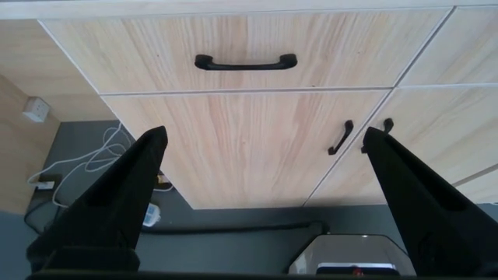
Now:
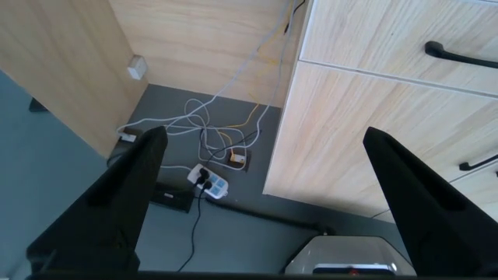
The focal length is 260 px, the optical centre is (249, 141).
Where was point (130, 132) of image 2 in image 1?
[46, 179]
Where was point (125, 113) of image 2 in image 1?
[36, 160]
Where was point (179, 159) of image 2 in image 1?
hidden
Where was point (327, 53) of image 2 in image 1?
[118, 83]
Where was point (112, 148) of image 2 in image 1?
[28, 201]
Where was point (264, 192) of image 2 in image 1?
[193, 208]
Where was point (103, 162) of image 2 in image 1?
[20, 220]
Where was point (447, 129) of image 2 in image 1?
[290, 124]
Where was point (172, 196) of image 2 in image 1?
hidden
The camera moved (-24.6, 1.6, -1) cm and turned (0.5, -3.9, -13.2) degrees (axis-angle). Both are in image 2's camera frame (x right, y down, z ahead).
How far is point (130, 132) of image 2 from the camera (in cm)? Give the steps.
Same point in image 1: (46, 179)
Lens distortion: small
With the camera's turn undone = (46, 179) rotated by (-0.5, 3.9, 13.2) degrees = (70, 136)
Shift in x = 70 - 130 = -60 px
Pixels from centre = 70 - 249 = -179 px
Depth = (focal length × move right - pixels from centre × move ahead) / shift = (260 × (-24.6) - (-179) × (-1)) / (-60) = (-6396 - 179) / (-60) = -6575 / (-60) = 109.6 cm
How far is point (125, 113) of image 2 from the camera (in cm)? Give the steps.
Same point in image 1: (36, 160)
Lens distortion: small
With the camera's turn undone = (36, 160) rotated by (-0.5, 3.9, 13.2) degrees = (65, 117)
Shift in x = 65 - 125 = -60 px
Pixels from centre = 65 - 249 = -184 px
Depth = (focal length × move right - pixels from centre × move ahead) / shift = (260 × (-24.6) - (-184) × (-1)) / (-60) = (-6396 - 184) / (-60) = -6580 / (-60) = 109.7 cm
